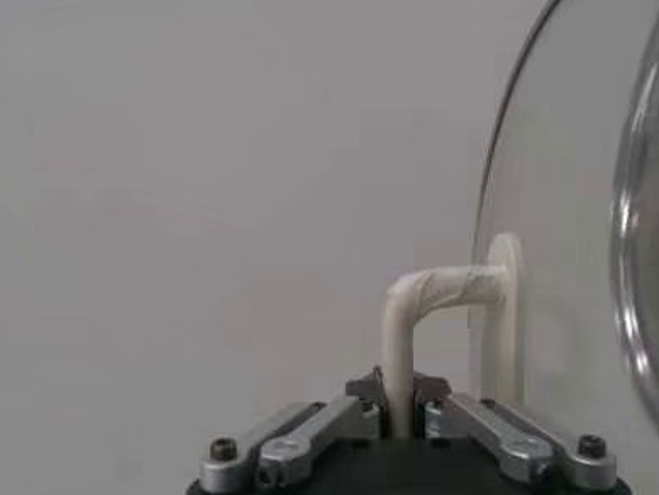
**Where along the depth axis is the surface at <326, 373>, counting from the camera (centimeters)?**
56.0

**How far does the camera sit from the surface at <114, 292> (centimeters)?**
56.0

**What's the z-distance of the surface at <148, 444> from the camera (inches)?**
22.2

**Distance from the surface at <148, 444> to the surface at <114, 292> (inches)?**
6.1

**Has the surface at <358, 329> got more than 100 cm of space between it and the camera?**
No

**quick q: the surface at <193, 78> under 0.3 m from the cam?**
No

